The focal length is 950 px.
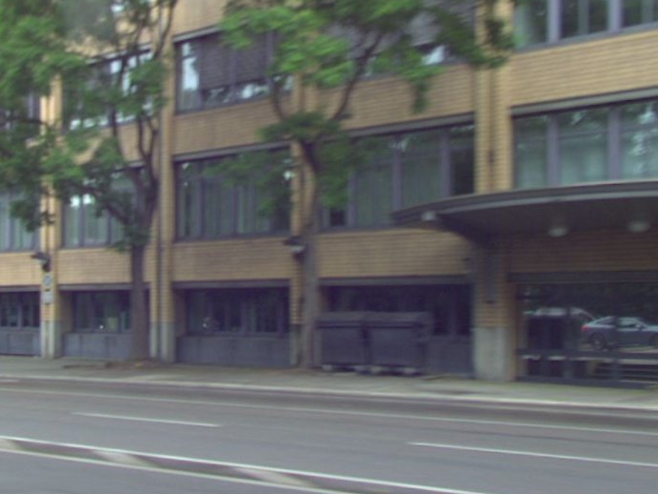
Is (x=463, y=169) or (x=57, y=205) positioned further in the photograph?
(x=57, y=205)

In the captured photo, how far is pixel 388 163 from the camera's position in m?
28.6

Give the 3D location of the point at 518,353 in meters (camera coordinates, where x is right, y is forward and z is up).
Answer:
(4.85, 26.17, -2.75)

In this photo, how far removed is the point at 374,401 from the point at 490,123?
33.4 feet

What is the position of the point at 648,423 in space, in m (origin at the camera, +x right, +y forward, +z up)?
(4.45, 14.44, -2.47)

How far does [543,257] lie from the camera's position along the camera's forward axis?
2551cm

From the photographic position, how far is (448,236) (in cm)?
2686

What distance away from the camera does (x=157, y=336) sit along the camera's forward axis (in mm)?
32254

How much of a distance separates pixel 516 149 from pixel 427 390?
917 cm

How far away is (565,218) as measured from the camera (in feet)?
77.4

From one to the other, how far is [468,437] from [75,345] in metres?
25.6

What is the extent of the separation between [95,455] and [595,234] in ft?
58.3

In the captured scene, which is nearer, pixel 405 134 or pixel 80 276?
pixel 405 134

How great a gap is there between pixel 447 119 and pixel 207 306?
1029 cm

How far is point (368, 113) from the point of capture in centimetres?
2840

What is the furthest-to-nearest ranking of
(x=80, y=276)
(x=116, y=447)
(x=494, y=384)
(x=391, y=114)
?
(x=80, y=276), (x=391, y=114), (x=494, y=384), (x=116, y=447)

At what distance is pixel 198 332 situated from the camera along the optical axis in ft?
110

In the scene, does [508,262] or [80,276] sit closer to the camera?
[508,262]

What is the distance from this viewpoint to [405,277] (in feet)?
90.3

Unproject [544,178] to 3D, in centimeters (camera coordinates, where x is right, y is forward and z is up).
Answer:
(546, 2635, 168)

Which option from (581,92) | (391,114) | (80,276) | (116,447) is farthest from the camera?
(80,276)

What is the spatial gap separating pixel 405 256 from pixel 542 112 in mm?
5098

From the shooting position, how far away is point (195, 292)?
3259 cm
